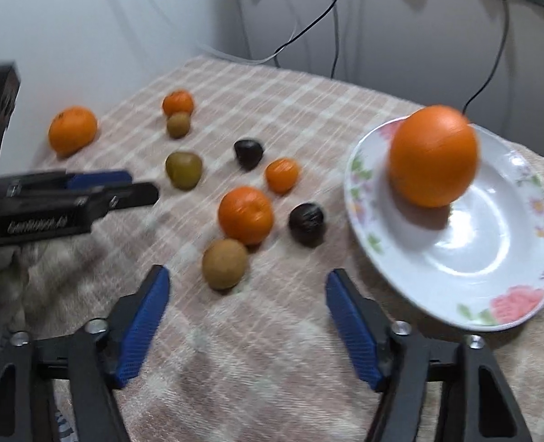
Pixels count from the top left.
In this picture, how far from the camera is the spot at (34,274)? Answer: about 18.2 centimeters
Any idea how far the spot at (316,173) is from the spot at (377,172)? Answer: about 5.3 centimeters
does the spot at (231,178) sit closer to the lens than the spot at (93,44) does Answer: yes
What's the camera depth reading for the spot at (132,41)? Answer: about 34.0 centimeters
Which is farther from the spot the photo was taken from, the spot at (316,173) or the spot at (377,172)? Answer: the spot at (316,173)
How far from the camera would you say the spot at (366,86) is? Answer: about 45.4 centimeters
